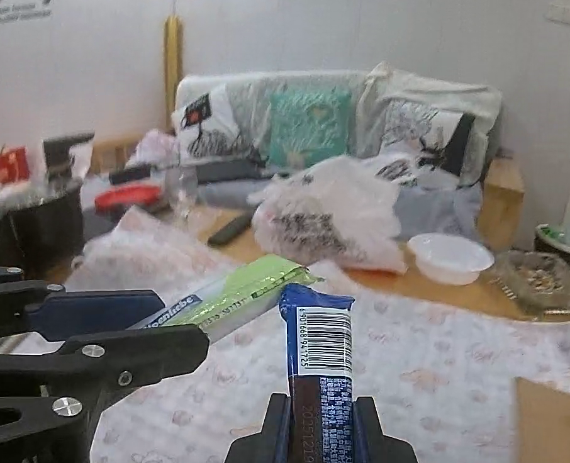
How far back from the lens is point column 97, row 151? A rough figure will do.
Point column 97, row 151 is at a depth of 6 ft.

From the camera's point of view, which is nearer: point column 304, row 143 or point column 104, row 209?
Checking point column 304, row 143 against point column 104, row 209, the one with less depth is point column 104, row 209.

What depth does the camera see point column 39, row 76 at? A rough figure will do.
The camera's distance to point column 39, row 76 comes out to 5 ft.

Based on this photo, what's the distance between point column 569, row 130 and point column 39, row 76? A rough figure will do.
As the crow flies, point column 569, row 130 to point column 39, row 76 is 8 ft.

